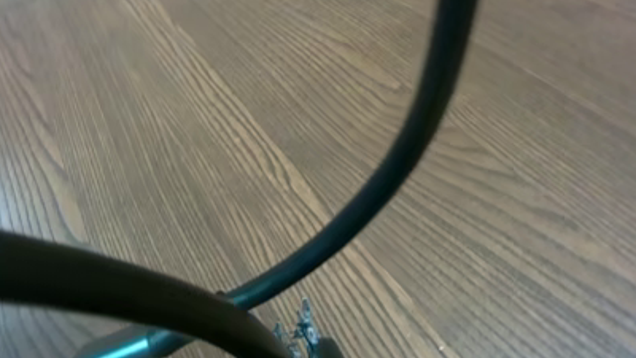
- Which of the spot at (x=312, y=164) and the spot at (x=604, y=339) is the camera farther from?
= spot at (x=312, y=164)
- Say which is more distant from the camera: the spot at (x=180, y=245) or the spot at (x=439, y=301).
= spot at (x=180, y=245)
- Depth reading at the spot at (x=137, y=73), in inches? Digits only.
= 20.6
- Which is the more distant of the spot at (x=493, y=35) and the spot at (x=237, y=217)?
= spot at (x=493, y=35)
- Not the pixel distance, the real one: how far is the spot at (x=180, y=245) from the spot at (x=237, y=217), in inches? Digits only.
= 1.8
